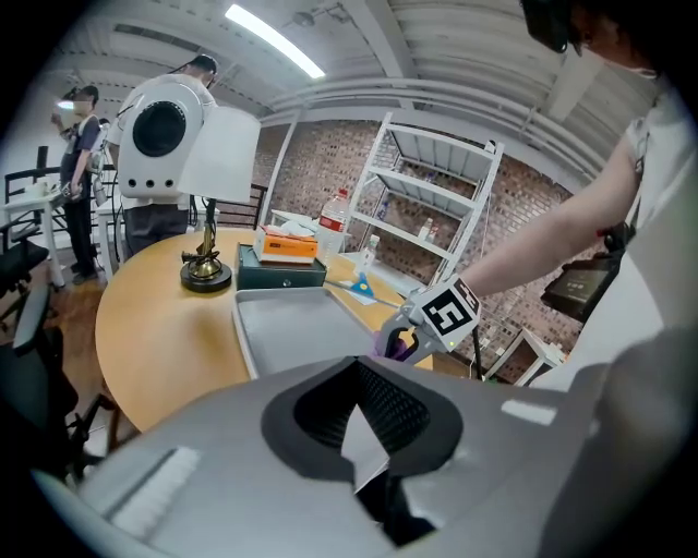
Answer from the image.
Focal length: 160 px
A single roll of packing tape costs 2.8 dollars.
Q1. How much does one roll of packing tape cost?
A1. One roll of packing tape costs 2.8 dollars.

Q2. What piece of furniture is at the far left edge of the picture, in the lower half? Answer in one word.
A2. Chair

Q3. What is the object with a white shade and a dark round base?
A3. A table lamp.

Q4. Distance from the tray at (293,327) to the spot at (242,342)? In mm, please.
A4. About 104 millimetres.

Q5. Is the spot at (332,317) located more distant from the camera compared to the tray at (293,327)?
A5. Yes.

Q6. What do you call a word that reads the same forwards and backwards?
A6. A word that reads the same in both directions is called a palindrome.

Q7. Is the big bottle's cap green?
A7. No, it's red.

